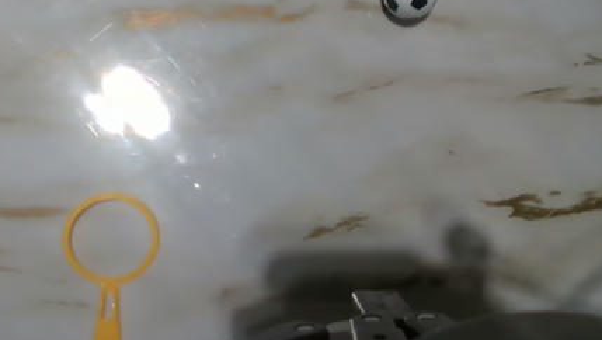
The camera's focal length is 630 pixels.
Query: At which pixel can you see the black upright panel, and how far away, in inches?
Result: I can't tell, because I don't see any black upright panel.
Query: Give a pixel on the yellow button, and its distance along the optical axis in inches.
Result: This photo doesn't show any yellow button.
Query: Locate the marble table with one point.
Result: (299, 146)
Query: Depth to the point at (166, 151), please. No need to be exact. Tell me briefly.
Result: The point at (166, 151) sits 16 inches from the camera.
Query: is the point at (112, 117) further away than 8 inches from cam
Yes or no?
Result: yes
